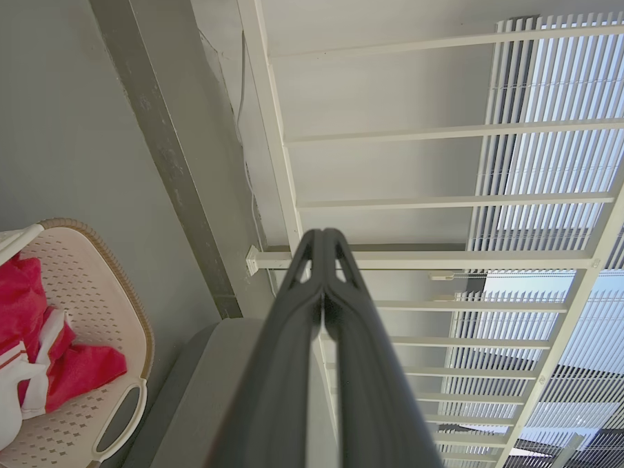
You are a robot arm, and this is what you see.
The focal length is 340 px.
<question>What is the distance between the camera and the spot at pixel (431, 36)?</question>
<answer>0.828 meters.</answer>
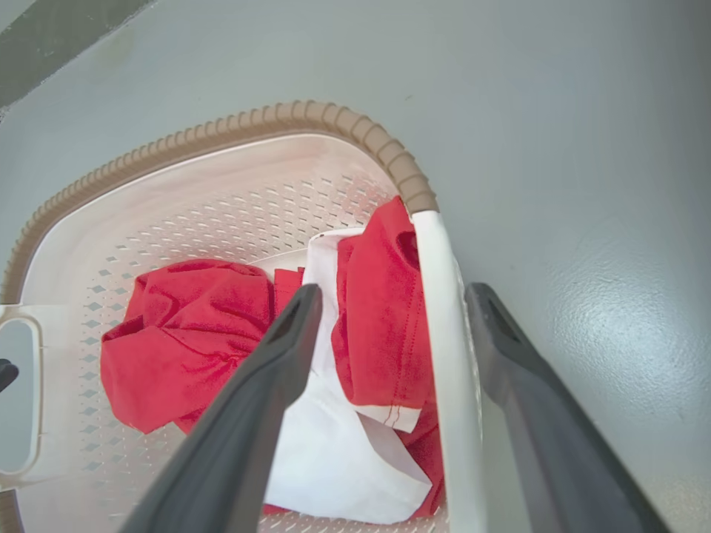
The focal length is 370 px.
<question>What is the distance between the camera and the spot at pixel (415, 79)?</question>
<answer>0.288 meters.</answer>
